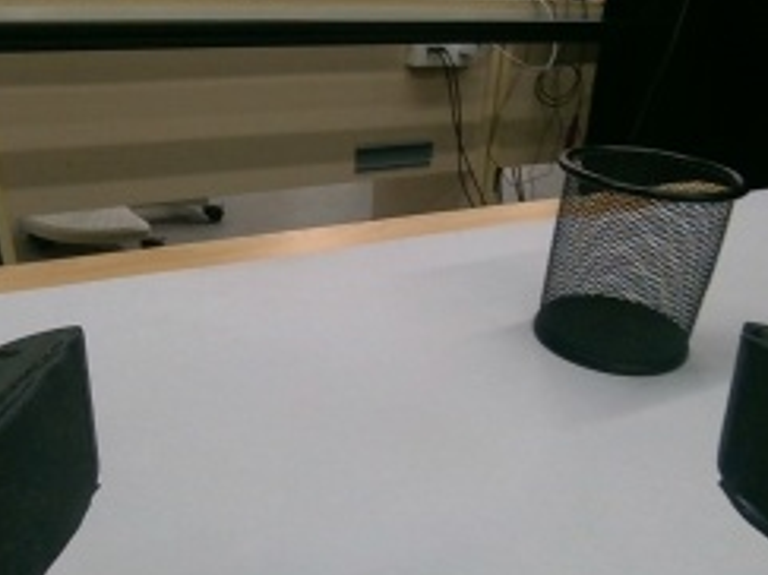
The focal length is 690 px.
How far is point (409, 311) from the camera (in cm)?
40.8
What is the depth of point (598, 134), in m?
1.552
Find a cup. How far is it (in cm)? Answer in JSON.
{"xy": [646, 197], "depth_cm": 30.9}
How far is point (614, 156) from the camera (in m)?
0.374
